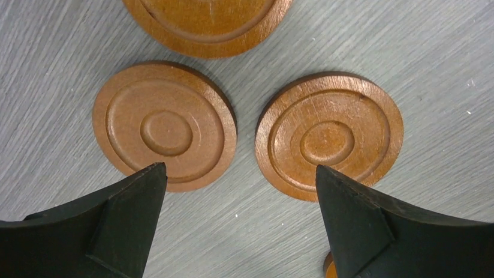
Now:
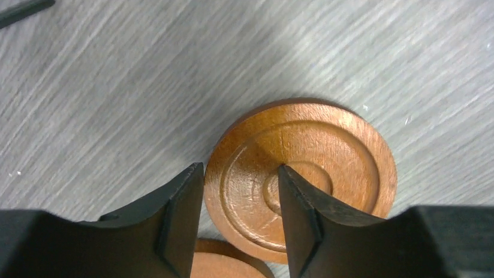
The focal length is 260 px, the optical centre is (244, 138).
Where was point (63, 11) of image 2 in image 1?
out of view
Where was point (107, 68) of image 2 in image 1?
out of view
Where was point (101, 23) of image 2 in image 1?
out of view
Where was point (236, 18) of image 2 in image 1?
out of view
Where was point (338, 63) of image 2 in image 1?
out of view
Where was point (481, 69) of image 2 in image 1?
out of view
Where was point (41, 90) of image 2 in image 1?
out of view
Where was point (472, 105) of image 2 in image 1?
out of view
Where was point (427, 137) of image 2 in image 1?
out of view
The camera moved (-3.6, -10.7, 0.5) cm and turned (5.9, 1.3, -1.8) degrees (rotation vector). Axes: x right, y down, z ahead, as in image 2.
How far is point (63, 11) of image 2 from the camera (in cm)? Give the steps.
Same point in image 1: out of view, so can't triangulate
Depth ~ 12.7 cm
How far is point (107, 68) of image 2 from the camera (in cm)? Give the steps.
Same point in image 1: out of view, so can't triangulate
Depth ~ 13.7 cm
